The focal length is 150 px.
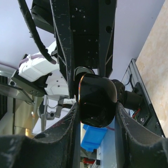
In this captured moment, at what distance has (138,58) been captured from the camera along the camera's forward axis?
683 millimetres

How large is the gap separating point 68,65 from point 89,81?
2.03 inches

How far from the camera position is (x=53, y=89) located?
1.714ft

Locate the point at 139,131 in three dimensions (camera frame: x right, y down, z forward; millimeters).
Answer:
(29, 25, 77)

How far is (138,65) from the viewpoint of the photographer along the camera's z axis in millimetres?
661

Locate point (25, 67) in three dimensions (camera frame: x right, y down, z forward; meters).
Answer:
(-0.164, -0.046, 0.457)

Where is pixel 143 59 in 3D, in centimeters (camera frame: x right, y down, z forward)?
(25.4, -10.5, 62.2)

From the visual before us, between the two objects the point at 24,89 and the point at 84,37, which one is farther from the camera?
the point at 24,89

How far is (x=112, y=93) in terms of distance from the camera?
0.403 feet

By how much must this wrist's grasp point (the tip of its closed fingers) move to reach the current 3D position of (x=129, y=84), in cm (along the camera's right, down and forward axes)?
(20.4, -2.1, 57.0)

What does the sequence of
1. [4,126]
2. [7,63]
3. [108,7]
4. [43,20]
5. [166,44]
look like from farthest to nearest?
[4,126] → [7,63] → [166,44] → [43,20] → [108,7]

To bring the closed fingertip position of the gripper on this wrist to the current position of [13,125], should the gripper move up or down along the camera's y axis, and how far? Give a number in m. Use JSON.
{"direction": "down", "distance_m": 1.031}

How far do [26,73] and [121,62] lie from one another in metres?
0.49

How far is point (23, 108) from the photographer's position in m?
4.08

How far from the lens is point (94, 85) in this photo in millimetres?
124

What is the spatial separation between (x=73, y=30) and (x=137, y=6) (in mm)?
568

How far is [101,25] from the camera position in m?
0.18

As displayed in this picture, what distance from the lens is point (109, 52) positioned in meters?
0.21

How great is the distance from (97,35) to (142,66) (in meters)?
0.48

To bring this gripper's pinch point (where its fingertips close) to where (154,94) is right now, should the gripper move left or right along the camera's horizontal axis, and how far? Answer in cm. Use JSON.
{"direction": "right", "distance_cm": 20.8}

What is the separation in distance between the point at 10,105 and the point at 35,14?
4.28 meters

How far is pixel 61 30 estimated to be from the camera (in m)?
0.18

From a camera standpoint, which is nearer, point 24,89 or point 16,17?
point 24,89

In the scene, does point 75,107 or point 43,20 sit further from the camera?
point 43,20

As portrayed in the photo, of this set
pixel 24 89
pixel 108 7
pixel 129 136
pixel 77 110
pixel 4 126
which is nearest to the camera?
pixel 129 136

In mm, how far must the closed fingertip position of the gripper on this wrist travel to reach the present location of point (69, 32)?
93

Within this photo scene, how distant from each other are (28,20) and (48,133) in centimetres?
15.6
